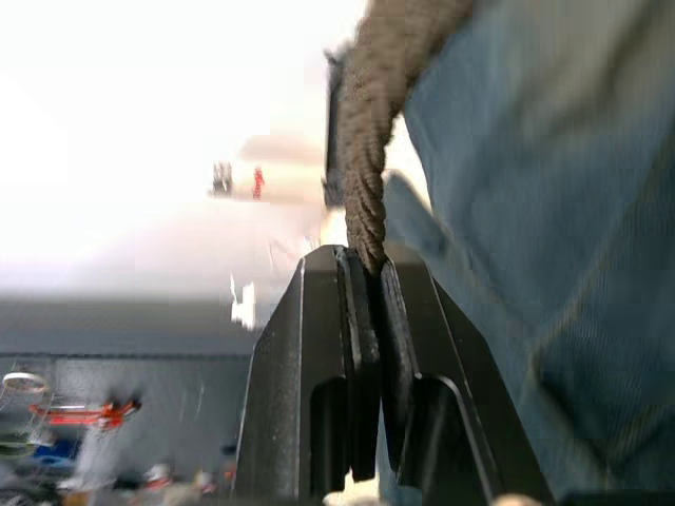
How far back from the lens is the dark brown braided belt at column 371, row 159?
Roughly 78 millimetres from the viewpoint.
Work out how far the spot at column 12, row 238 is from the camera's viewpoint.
The camera is 804 millimetres from the spot at column 12, row 238.
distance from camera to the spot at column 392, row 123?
About 77 millimetres.
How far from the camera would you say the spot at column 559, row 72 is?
Maybe 153 millimetres.
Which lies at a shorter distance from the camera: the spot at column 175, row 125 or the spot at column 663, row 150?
Pretty sure it's the spot at column 663, row 150.
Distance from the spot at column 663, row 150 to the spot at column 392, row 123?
Looks like 95 millimetres.
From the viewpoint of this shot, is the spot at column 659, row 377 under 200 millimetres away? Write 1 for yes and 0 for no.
1
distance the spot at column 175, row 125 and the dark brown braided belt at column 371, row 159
It comes to 671 millimetres.
